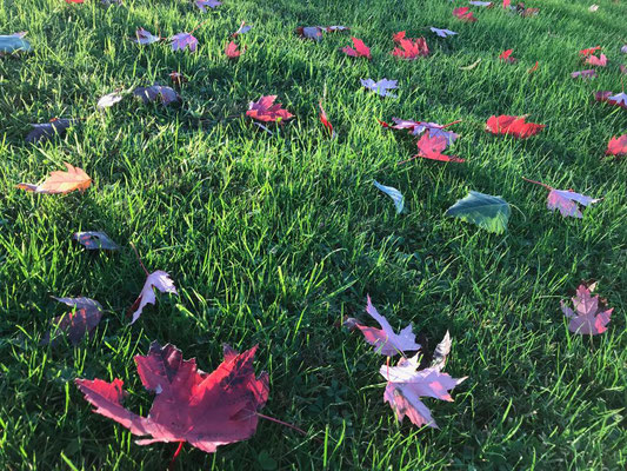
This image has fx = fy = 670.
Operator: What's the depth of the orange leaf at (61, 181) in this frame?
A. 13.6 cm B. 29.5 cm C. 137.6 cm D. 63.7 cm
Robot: D
